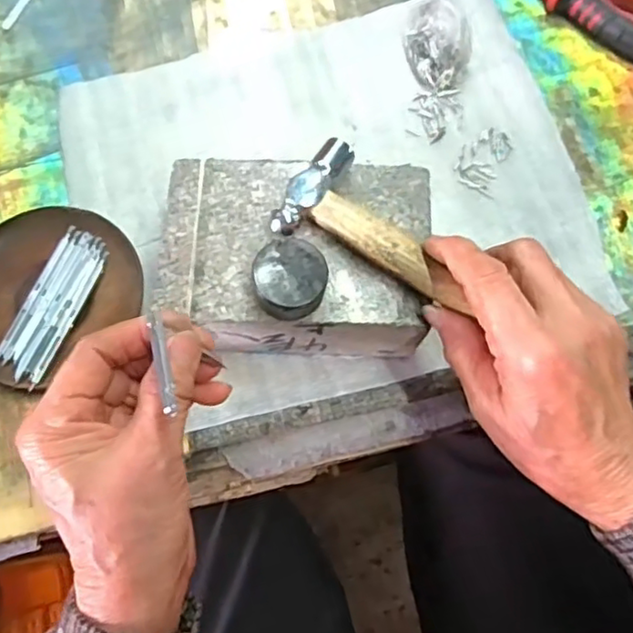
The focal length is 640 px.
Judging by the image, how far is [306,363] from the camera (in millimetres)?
390

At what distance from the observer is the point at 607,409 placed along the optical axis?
0.293m

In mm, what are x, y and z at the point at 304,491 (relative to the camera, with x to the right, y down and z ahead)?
(-21, 238, 892)

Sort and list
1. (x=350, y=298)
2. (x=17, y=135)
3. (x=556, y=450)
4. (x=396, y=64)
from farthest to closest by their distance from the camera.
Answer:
1. (x=396, y=64)
2. (x=17, y=135)
3. (x=350, y=298)
4. (x=556, y=450)

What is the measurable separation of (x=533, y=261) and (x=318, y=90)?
22.1 centimetres

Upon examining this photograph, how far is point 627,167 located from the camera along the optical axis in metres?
0.457

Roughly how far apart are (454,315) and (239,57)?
0.840ft

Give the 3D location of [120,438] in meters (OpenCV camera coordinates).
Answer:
(-0.079, 0.048, 0.249)

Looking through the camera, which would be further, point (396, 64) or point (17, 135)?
point (396, 64)

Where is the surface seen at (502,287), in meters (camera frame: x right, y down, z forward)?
(0.080, -0.014, 0.295)

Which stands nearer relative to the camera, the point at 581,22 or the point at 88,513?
the point at 88,513

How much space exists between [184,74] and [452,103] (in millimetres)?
192

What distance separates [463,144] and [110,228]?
0.247 metres

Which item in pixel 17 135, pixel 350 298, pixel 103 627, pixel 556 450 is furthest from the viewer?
pixel 17 135

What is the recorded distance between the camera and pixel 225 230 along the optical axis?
348mm

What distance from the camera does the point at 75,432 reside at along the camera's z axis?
0.801ft

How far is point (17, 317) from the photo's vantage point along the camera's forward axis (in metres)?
0.372

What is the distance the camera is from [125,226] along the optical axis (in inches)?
16.12

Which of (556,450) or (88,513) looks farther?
(556,450)

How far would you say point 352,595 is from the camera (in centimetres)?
87.4

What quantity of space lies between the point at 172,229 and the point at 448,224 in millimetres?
186

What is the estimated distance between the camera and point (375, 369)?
390 millimetres

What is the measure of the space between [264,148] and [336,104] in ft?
0.209
